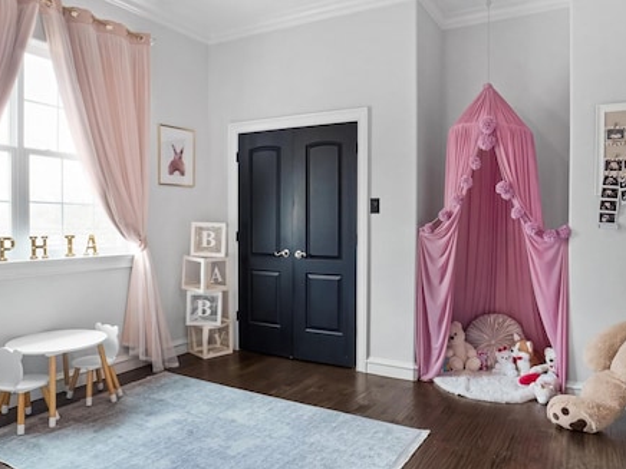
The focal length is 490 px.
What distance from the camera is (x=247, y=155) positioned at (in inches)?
181

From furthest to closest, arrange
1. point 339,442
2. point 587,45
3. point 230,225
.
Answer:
1. point 230,225
2. point 587,45
3. point 339,442

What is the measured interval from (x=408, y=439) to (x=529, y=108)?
2.89 m

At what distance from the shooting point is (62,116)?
3.60 metres

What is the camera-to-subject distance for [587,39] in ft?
10.9

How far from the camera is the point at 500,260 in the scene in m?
4.12

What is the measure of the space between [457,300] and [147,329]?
2612 millimetres

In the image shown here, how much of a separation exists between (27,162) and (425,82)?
119 inches

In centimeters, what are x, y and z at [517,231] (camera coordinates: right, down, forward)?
(166, -2, 400)

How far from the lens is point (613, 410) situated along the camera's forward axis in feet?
9.00

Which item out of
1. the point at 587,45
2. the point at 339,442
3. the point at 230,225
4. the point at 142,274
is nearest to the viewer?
the point at 339,442

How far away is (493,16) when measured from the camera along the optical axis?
4.21 metres

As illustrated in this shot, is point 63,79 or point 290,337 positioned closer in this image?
point 63,79

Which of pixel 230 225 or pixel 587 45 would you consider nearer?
pixel 587 45

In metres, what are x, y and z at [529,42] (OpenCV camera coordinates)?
(1.78, -1.58, 4.11)

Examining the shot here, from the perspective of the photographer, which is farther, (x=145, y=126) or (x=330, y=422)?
(x=145, y=126)

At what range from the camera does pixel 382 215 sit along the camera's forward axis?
3971 millimetres

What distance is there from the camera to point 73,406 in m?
3.19

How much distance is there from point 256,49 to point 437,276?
2625mm

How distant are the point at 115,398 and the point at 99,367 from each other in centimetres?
23

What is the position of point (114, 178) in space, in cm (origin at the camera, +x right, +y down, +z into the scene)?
(-150, -42, 372)

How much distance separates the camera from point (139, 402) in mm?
3272

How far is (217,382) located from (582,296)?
2658 mm
